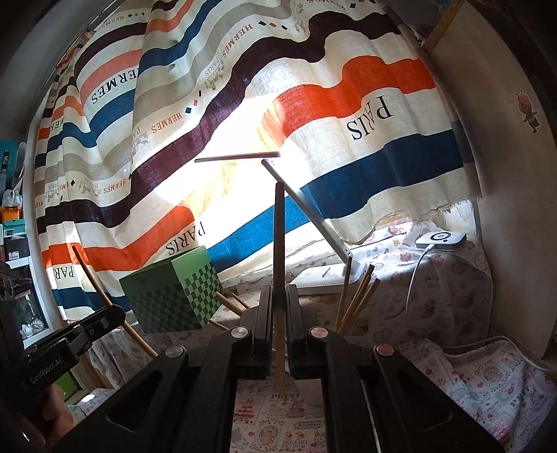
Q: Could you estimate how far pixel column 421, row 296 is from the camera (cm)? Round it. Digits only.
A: 29
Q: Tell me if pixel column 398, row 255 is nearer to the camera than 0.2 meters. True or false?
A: False.
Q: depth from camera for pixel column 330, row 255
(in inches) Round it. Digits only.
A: 17
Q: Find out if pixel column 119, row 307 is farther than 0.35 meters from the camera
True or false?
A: False.
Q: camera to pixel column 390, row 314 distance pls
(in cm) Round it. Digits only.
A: 30
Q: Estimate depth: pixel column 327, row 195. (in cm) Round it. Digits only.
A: 30
